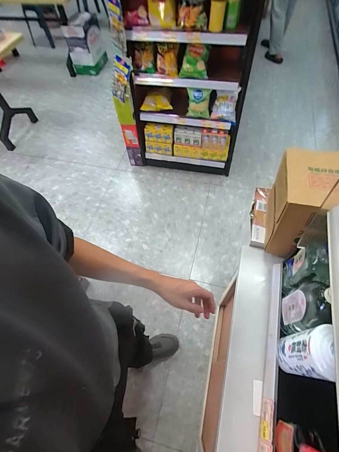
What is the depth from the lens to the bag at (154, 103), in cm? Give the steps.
Edges: (140, 108), (172, 107)
Real span across the line of sight: about 20.9 cm
Apparent span = sqrt((172 - 140)^2 + (108 - 107)^2) = 32 px
Focal length: about 240 px
Depth = focal length * real span / apparent span = 240 * 20.9 / 32 = 156.8 cm
